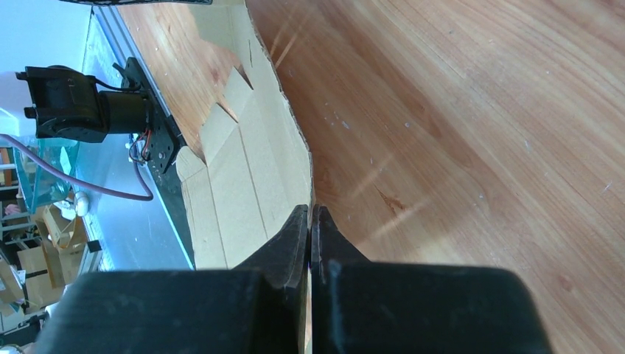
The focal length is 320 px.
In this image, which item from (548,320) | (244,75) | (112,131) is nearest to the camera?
(548,320)

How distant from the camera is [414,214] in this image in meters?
0.23

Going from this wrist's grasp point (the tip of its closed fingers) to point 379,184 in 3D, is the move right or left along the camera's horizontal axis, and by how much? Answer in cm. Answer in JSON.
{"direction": "right", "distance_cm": 6.1}

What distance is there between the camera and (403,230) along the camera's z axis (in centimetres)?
24.1

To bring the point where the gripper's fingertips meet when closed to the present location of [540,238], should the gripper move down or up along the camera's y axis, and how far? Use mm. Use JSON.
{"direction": "down", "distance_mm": 19}

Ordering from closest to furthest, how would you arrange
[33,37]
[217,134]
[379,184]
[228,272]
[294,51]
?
[228,272] → [379,184] → [294,51] → [217,134] → [33,37]

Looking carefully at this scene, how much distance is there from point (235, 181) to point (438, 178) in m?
0.22

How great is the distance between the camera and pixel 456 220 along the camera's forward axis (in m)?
0.21

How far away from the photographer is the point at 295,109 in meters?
0.30

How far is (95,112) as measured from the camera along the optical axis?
411 millimetres

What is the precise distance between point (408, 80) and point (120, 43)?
0.55 m

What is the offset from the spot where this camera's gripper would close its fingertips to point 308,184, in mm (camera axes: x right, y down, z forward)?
(5, -9, 135)

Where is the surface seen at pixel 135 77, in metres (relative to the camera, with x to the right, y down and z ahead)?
(-0.278, -0.156, 0.504)

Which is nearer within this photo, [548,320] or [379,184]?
[548,320]

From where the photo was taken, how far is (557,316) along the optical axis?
0.599ft

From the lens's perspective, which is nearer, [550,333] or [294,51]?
[550,333]

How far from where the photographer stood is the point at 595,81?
0.524 ft

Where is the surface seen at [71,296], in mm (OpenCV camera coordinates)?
(-25, 13, 33)

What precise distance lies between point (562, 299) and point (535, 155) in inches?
3.33

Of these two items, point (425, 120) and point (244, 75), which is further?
point (244, 75)

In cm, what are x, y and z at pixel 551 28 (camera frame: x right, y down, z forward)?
(13.0, -7.9, 16.8)

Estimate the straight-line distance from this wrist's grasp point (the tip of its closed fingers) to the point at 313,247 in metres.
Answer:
0.06

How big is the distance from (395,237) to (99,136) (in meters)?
0.41

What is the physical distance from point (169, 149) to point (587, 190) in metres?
0.46

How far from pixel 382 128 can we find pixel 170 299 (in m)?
0.23

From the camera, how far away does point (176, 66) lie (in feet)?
1.43

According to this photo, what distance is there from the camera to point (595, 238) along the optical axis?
0.549 feet
